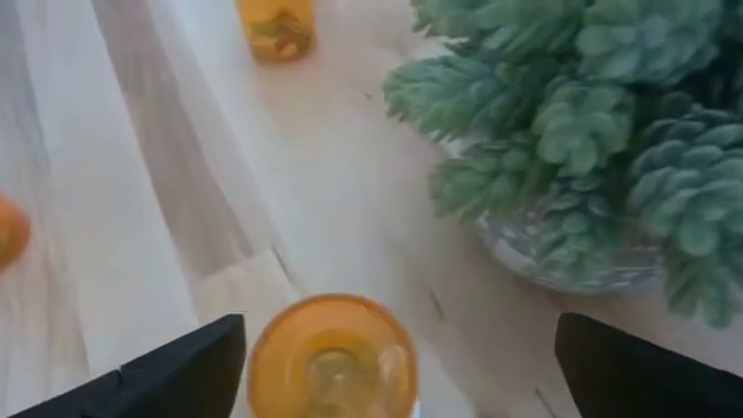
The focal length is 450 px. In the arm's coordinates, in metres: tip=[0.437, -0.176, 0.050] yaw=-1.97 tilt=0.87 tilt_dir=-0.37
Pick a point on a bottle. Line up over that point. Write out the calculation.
Bottle: pixel (278, 20)
Where the gripper would land: (404, 332)
Offset right in the image ≈ -0.054 m
Offset up in the image ≈ 0.180 m
Image right, in the arm's axes = (cos(yaw), sin(yaw)) = (cos(-1.97), sin(-1.97)) = (-0.389, -0.921)
Image up, in the arm's axes = (-sin(yaw), cos(yaw)) = (0.921, -0.389)
Move = offset right × image right + offset up × image up = -0.054 × (-0.389, -0.921) + 0.180 × (0.921, -0.389) = (0.187, -0.020) m
Goal = tip + move = (0.437, -0.176) + (0.187, -0.020) = (0.624, -0.196) m
Distance to move = √(0.187² + (-0.020)²) = 0.188 m
Lined up already (within 0.02 m)? 0.188 ≥ 0.02, so no
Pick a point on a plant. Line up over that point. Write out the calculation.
Plant: pixel (622, 102)
Where the gripper would land: (404, 332)
Offset right in the image ≈ 0.041 m
Offset up in the image ≈ 0.031 m
Image right, in the arm's axes = (cos(yaw), sin(yaw)) = (cos(-1.97), sin(-1.97)) = (-0.389, -0.921)
Image up, in the arm's axes = (-sin(yaw), cos(yaw)) = (0.921, -0.389)
Move = offset right × image right + offset up × image up = 0.041 × (-0.389, -0.921) + 0.031 × (0.921, -0.389) = (0.013, -0.050) m
Goal = tip + move = (0.437, -0.176) + (0.013, -0.050) = (0.450, -0.226) m
Distance to move = √(0.013² + (-0.050)²) = 0.052 m
Lined up already (within 0.02 m)? 0.052 ≥ 0.02, so no
